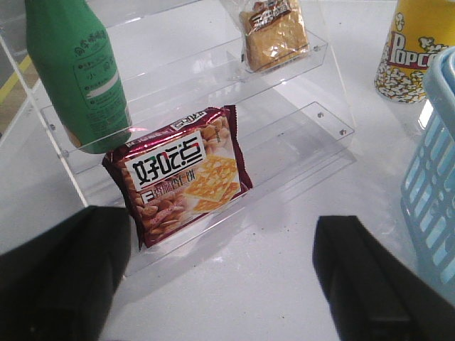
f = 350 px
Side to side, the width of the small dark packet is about 135mm.
